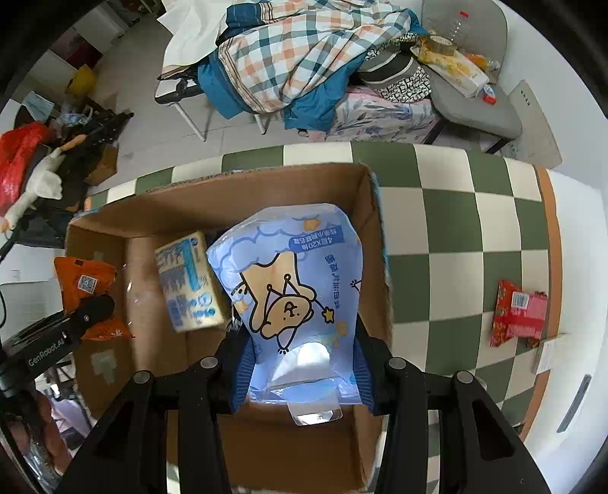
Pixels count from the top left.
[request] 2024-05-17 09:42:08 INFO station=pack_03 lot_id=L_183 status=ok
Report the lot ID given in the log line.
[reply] The lot ID is L_183.
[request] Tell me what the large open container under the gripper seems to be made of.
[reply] Brown cardboard
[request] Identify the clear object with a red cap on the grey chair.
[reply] It is a plastic bottle.
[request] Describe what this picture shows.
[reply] A black gripper holds a blue package with a cartoon bear over an open cardboard box on a green-and-white checkered surface, with other packets nearby and a cluttered room behind.
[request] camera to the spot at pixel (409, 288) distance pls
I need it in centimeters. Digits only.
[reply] 22.9
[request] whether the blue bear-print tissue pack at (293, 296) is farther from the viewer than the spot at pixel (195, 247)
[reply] no
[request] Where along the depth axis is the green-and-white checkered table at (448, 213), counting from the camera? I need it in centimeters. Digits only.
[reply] 22.7
